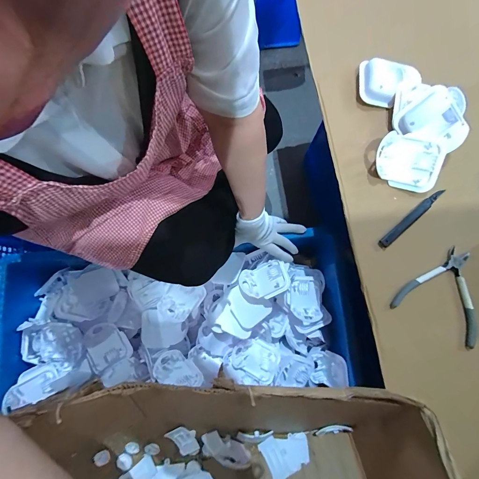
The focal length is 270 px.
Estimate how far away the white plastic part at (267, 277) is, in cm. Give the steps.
Edges: (239, 288), (287, 270)
Actual span ≈ 11.4 cm
Span in pixels = √((287 − 239)² + (288 − 270)²) = 51 px
Distance from the camera = focal length × actual span ÷ span in pixels = 270 × 11.4 ÷ 51 = 60.4 cm
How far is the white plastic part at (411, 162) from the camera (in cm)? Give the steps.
Edges: (375, 154), (440, 171)
Actual span ≈ 11.2 cm
Span in pixels = √((440 − 375)² + (171 − 154)²) = 67 px
Distance from the camera = focal length × actual span ÷ span in pixels = 270 × 11.2 ÷ 67 = 45.1 cm
